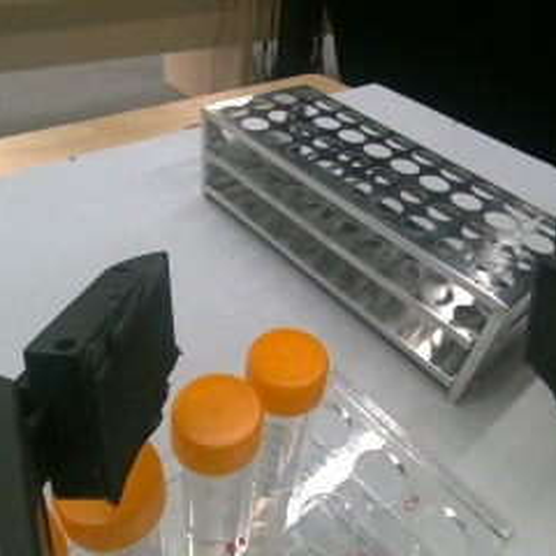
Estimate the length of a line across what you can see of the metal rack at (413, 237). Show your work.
True span ~ 11.7 cm
Edges: (315, 280), (425, 148)
Apparent span = sqrt((425 - 315)**2 + (280 - 148)**2) = 172 px
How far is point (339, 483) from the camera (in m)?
0.158
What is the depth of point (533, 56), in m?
1.051
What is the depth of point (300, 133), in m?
0.346
